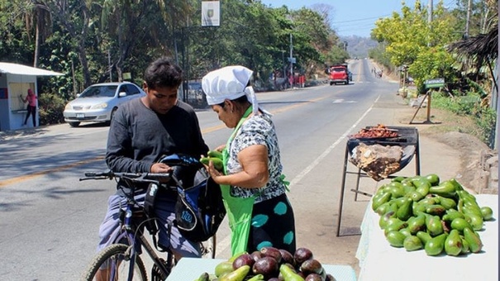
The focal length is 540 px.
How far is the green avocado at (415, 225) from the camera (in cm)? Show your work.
Edge pixels: (407, 229), (425, 219)
True span ≈ 13.6 cm
Apparent span = √((425 − 407)² + (229 − 219)²) = 21 px
Distance from the camera = focal length × true span / apparent span = 540 × 13.6 / 21 = 349.7 cm
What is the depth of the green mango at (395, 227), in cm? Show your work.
Edge pixels: (383, 229), (406, 222)
True span ≈ 16.0 cm
Apparent span = √((406 − 383)² + (229 − 222)²) = 24 px
Distance from the camera = focal length × true span / apparent span = 540 × 16.0 / 24 = 360.0 cm
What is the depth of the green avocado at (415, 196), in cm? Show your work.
Edge pixels: (406, 194), (423, 195)
True span ≈ 13.1 cm
Apparent span = √((423 − 406)² + (195 − 194)²) = 17 px
Distance from the camera = focal length × true span / apparent span = 540 × 13.1 / 17 = 416.1 cm
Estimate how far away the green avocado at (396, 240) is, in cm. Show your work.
Edge pixels: (385, 237), (406, 237)
True span ≈ 13.0 cm
Apparent span = 406 − 385 = 21 px
Distance from the camera = focal length × true span / apparent span = 540 × 13.0 / 21 = 334.3 cm
